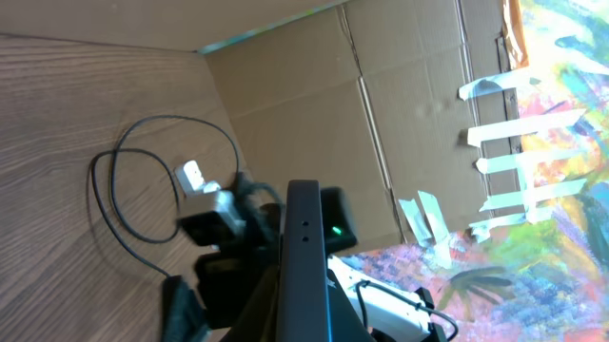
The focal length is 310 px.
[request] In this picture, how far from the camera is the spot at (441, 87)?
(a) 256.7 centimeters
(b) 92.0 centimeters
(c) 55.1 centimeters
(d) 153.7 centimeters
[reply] b
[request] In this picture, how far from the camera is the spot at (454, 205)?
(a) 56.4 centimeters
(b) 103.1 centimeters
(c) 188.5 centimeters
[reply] b
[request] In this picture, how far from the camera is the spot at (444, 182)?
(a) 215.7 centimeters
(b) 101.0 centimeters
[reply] b
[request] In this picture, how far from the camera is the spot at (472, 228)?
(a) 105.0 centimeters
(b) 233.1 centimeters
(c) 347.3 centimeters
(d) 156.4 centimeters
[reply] a
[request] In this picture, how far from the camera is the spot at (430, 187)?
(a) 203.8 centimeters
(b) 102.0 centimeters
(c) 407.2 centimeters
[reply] b
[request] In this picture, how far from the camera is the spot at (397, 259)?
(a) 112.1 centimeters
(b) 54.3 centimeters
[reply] a
